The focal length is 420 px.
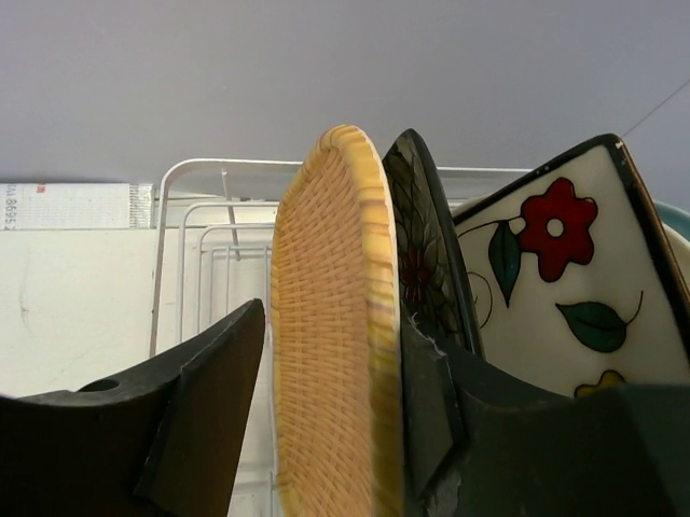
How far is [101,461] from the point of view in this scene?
56 mm

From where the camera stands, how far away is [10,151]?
0.319 meters

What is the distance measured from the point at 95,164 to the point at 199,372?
13.06 inches

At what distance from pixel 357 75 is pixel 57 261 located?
270 millimetres

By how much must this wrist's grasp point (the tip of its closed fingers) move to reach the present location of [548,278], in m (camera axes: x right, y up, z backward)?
(0.098, 0.010, -0.041)

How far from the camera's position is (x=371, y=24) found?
0.798 ft

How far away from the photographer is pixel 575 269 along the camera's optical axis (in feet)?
0.589

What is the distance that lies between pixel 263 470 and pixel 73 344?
0.168 metres

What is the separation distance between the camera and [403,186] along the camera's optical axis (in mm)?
181

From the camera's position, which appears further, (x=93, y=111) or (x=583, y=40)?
(x=93, y=111)

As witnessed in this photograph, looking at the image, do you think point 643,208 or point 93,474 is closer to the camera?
point 93,474

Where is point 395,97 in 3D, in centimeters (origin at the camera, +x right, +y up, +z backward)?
(3.6, 12.1, -30.3)

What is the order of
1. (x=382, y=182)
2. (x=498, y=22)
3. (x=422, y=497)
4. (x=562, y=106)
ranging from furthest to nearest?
(x=562, y=106) → (x=498, y=22) → (x=382, y=182) → (x=422, y=497)

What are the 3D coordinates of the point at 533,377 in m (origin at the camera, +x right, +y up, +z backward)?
(0.086, -0.052, -0.193)

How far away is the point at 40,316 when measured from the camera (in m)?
0.314

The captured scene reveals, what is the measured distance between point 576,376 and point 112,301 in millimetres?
317

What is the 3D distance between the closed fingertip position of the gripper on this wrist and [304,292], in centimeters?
8.2

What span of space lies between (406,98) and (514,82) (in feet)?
0.252

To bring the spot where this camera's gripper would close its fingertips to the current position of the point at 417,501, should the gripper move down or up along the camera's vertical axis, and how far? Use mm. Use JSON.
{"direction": "down", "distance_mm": 40}

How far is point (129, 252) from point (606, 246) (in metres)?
0.330

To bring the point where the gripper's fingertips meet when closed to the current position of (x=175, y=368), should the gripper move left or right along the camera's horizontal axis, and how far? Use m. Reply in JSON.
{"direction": "left", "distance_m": 0.028}

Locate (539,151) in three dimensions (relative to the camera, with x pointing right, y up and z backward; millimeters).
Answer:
(176, 103, -379)

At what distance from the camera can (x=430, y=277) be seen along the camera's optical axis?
160mm

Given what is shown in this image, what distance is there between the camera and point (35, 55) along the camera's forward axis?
0.241 metres

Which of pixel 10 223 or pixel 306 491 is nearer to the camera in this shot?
pixel 306 491

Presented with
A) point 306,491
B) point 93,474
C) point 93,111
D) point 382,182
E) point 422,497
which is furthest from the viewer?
point 93,111

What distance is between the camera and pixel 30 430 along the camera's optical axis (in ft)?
0.146
